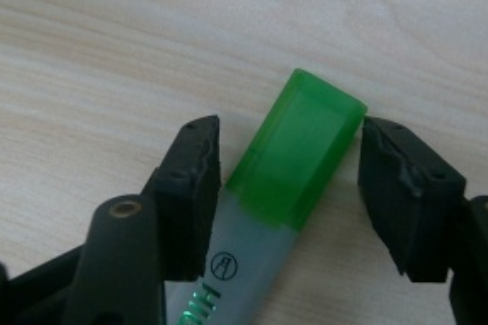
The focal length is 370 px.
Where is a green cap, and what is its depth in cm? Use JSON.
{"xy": [298, 153], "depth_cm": 10.6}
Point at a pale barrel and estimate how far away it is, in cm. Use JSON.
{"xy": [238, 256], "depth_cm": 9.8}
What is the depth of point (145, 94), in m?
0.121
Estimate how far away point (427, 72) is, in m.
0.115
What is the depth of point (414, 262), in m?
0.073
